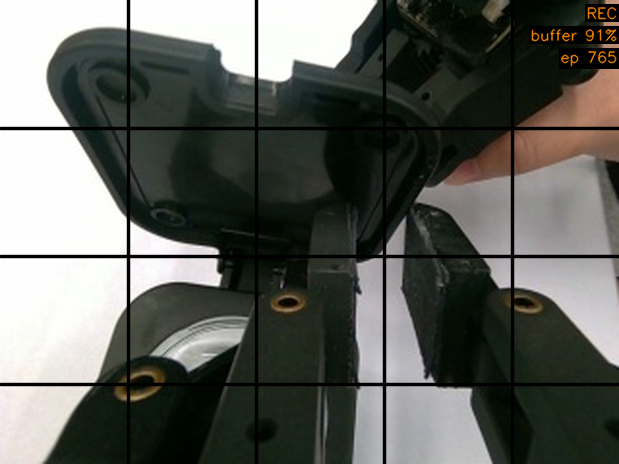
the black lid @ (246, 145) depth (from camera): 7.5 cm
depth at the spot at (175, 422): 5.6 cm
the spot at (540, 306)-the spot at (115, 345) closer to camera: The spot at (540, 306)
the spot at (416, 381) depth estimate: 20.7 cm
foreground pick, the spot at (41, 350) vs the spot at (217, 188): The spot at (217, 188)
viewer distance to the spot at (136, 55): 5.9 cm
